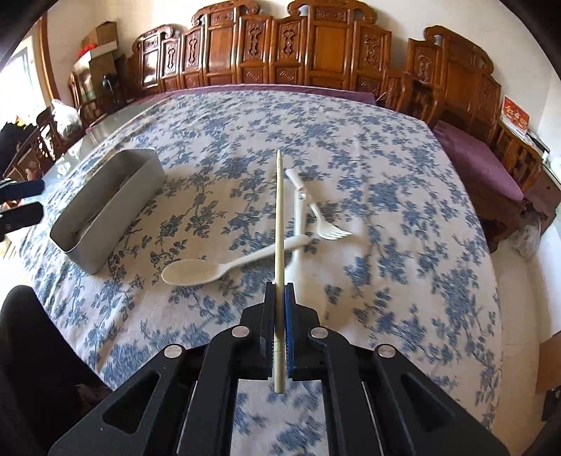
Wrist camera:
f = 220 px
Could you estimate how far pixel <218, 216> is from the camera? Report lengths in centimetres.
26.0
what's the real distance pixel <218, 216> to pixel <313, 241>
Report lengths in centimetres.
12.0
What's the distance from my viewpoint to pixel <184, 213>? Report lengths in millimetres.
265
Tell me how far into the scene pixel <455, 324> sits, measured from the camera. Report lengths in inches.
6.4
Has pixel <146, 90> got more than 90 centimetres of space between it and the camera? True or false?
True
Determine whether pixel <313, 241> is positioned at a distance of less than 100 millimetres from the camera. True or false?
False
